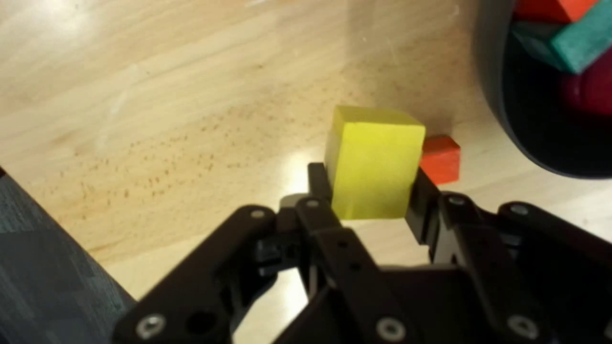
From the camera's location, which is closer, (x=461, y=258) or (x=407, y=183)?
(x=461, y=258)

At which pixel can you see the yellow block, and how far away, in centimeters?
[377,164], 14.8 centimeters

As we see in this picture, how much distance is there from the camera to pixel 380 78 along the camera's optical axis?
0.705 feet

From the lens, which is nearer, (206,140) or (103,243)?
(206,140)

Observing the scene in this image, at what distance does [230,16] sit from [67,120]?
117mm

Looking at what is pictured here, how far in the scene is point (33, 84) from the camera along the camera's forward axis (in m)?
0.196

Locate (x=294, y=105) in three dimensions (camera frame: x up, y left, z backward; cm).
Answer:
(4.3, 0.8, -21.9)

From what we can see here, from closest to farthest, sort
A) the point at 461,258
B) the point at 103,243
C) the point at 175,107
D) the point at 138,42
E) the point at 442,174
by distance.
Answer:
the point at 461,258 → the point at 138,42 → the point at 175,107 → the point at 442,174 → the point at 103,243

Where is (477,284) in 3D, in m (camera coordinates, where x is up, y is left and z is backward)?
(-0.024, -0.037, -0.077)

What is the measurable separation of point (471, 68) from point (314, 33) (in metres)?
0.101

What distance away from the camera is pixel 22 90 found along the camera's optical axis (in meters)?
0.198

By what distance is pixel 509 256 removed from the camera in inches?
3.57

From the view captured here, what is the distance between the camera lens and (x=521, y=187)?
0.275 meters

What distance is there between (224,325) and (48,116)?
0.637 feet

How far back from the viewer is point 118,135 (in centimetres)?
21.8

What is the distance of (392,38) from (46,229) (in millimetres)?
1513

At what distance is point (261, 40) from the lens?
0.196m

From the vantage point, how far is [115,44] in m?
0.189
